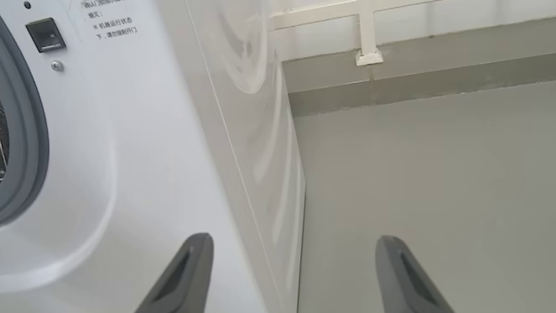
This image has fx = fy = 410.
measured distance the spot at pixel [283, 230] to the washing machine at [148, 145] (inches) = 10.9
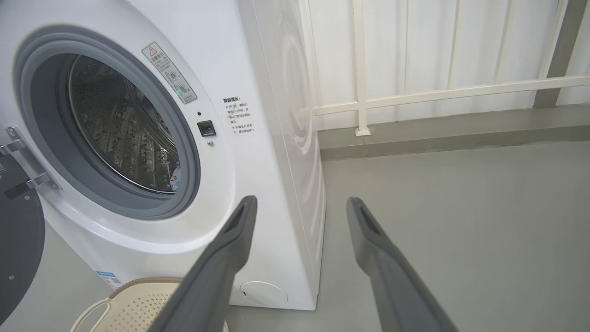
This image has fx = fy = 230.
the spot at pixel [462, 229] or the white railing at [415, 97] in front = spot at pixel [462, 229]
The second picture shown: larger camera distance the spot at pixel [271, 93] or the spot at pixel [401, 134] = spot at pixel [401, 134]
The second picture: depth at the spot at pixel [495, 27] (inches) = 31.7
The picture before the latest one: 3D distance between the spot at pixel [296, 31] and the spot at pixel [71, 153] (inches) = 33.3
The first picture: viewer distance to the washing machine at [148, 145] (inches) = 12.6
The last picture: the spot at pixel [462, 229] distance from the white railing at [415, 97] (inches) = 23.0
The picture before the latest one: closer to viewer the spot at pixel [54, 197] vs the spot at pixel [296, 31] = spot at pixel [54, 197]
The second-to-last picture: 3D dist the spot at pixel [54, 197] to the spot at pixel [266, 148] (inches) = 9.4
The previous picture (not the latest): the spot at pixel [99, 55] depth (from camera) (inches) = 11.1
